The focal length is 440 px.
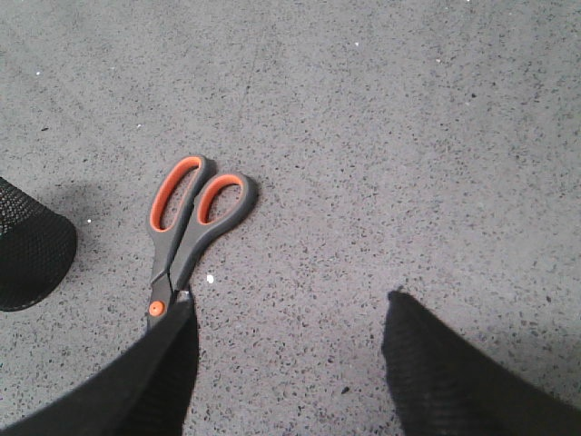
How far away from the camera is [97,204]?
0.36 meters

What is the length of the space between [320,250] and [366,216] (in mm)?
38

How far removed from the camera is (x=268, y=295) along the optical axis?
284mm

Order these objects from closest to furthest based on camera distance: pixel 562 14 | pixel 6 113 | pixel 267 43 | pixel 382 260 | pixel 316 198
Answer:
1. pixel 382 260
2. pixel 316 198
3. pixel 562 14
4. pixel 267 43
5. pixel 6 113

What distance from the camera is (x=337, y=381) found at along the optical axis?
24.8cm

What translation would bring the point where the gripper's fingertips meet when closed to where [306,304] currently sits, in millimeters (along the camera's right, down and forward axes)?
(7, 28, 157)

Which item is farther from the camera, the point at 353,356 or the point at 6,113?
the point at 6,113

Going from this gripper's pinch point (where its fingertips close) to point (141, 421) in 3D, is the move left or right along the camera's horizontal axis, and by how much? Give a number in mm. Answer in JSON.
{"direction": "left", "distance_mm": 26}

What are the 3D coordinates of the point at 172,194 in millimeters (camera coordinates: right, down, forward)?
(-93, -11, 344)

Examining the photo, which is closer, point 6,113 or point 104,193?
point 104,193

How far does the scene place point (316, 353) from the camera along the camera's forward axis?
0.26 m

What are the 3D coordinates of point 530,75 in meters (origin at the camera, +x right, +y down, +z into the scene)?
(0.166, -0.093, 0.315)

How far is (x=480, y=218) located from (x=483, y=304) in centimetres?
5.4

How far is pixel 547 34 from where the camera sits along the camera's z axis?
1.078 feet

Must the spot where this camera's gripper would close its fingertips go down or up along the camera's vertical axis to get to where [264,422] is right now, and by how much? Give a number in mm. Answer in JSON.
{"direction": "down", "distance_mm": 87}

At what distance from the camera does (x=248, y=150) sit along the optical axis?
13.77 inches

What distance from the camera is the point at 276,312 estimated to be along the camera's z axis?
0.909ft

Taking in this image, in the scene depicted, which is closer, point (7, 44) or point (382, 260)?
point (382, 260)

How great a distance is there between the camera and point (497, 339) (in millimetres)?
238

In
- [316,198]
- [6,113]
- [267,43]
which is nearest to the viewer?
[316,198]

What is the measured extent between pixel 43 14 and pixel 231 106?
1.084 ft

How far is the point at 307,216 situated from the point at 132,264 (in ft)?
0.43

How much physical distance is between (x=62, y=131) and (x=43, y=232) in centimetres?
12.7

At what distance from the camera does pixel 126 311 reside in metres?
0.30

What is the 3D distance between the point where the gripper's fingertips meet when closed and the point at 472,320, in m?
0.16

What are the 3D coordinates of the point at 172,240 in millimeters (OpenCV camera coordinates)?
(-85, 22, 311)

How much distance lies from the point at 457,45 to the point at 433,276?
0.19 meters
